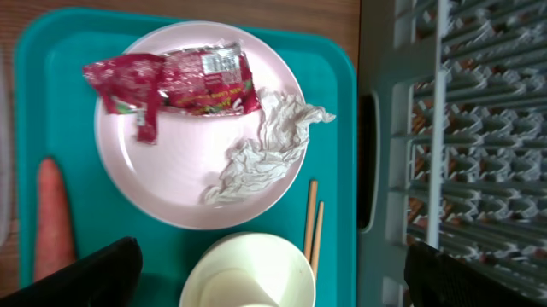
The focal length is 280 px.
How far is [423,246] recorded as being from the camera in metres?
0.09

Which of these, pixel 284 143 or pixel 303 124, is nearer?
pixel 303 124

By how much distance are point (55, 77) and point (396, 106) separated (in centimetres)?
30.4

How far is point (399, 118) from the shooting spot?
26.7 centimetres

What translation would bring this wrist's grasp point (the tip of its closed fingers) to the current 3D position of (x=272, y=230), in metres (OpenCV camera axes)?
(-0.001, 0.046, 0.195)

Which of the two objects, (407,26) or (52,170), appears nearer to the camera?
(52,170)

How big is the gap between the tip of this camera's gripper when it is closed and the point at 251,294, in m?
0.14

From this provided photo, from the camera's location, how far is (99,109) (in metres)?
0.22

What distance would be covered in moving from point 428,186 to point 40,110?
32.8 centimetres

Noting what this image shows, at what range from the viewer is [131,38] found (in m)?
0.25

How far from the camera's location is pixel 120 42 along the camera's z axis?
24.4 centimetres

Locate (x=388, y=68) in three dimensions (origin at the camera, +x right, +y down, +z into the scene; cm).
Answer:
(11.4, -8.6, 27.8)

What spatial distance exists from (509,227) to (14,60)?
0.56 meters

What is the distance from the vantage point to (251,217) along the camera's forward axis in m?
0.26

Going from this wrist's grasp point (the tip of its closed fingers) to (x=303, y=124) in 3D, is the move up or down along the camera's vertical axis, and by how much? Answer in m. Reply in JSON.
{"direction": "up", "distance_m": 0.061}

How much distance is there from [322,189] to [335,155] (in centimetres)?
4.1

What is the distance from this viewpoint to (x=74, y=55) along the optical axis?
0.768 feet

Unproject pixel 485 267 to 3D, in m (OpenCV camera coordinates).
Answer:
(0.264, 0.141, 0.342)

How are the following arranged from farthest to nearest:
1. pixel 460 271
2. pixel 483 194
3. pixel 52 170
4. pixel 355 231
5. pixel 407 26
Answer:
1. pixel 483 194
2. pixel 355 231
3. pixel 407 26
4. pixel 52 170
5. pixel 460 271

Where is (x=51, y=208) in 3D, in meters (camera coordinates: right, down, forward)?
(-0.176, 0.043, 0.217)

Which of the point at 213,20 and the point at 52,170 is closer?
the point at 52,170

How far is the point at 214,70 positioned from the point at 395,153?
188 millimetres

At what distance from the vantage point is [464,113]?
0.34 metres

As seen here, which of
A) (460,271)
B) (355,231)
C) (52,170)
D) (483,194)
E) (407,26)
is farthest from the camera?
(483,194)

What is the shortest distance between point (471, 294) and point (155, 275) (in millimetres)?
262

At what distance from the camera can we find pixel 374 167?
290 mm

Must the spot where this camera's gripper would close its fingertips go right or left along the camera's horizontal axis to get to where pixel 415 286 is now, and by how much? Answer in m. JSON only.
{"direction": "right", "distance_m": 0.047}
